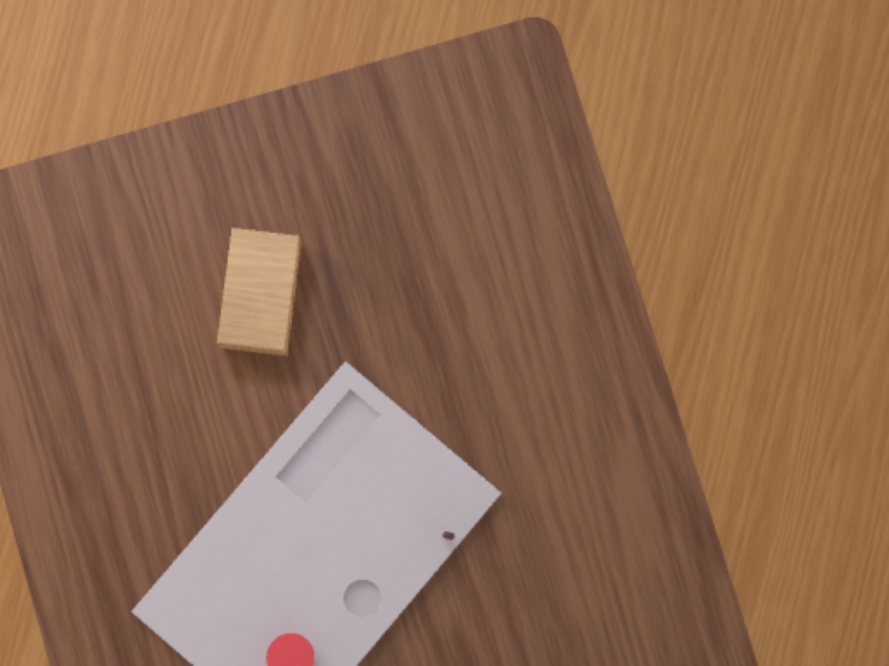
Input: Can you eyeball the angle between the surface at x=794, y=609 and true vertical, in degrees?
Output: 90
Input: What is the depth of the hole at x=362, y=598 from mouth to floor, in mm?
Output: 5
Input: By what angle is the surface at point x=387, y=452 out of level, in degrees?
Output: 0
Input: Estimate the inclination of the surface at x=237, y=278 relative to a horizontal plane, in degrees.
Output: 0
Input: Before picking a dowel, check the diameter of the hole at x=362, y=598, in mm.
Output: 22
